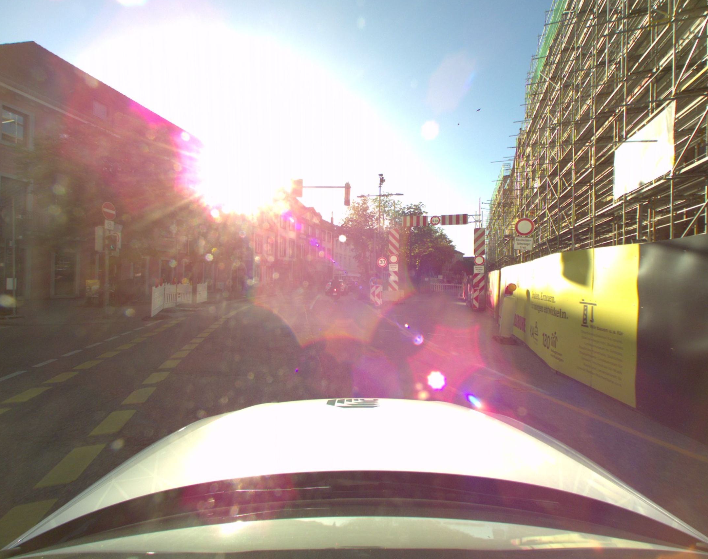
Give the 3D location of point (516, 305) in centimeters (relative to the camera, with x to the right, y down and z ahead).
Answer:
(446, 70, 888)

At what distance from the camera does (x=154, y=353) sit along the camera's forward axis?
6.02 metres

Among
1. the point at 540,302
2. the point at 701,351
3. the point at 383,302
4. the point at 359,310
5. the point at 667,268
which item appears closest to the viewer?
the point at 701,351

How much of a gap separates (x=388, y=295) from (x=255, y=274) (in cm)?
2331

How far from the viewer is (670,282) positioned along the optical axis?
342 cm

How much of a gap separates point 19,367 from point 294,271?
1647 inches

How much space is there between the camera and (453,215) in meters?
19.1

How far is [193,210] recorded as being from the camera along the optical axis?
13.7 metres

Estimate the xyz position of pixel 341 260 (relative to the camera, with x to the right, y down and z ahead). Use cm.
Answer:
(-275, -394, 6504)

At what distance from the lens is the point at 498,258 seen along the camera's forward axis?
123 ft

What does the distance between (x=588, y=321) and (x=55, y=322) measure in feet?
47.4

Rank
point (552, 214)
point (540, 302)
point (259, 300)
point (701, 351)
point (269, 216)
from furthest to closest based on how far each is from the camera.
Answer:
point (269, 216) > point (552, 214) > point (259, 300) > point (540, 302) > point (701, 351)

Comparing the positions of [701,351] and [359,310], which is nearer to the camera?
[701,351]

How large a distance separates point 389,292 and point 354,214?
18441 millimetres

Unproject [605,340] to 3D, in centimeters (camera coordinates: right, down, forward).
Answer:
(338, 81, 436)

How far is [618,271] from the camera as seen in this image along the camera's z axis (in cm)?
414

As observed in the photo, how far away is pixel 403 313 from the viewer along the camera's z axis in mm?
13373

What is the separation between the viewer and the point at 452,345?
7113mm

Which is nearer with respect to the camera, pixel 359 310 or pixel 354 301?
pixel 359 310

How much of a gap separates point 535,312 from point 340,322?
5647mm

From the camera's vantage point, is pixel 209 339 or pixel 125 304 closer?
pixel 209 339

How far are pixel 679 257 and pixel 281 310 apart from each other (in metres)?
12.4

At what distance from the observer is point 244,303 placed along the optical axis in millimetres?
17355
